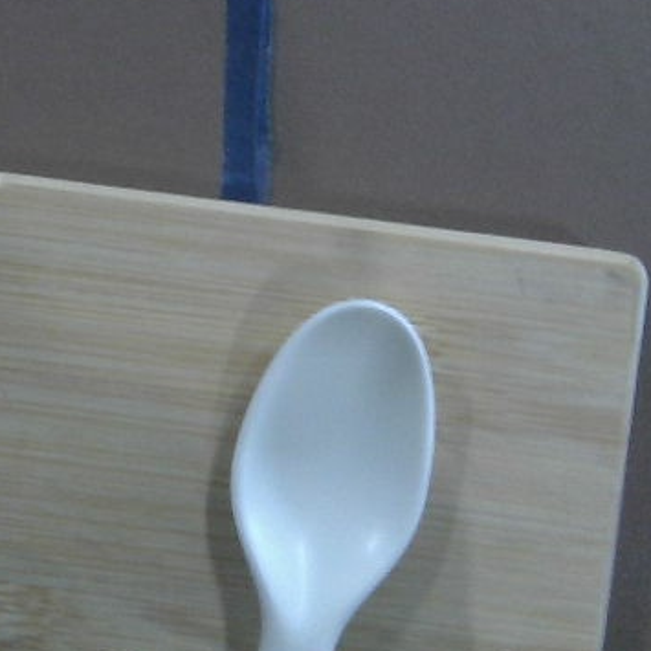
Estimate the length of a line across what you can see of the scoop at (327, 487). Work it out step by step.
Physical size ≈ 3.5 cm
Edges: (231, 487), (428, 487)
Apparent size = 428 − 231 = 197 px
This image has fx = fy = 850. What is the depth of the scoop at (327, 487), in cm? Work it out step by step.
Depth = focal length × physical size / apparent size = 850 × 3.5 / 197 = 15.1 cm
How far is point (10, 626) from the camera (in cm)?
16.2
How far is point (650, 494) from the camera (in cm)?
17.5
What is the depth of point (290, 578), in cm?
14.7
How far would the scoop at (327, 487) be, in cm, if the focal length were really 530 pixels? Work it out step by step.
Depth = focal length × physical size / apparent size = 530 × 3.5 / 197 = 9.4 cm
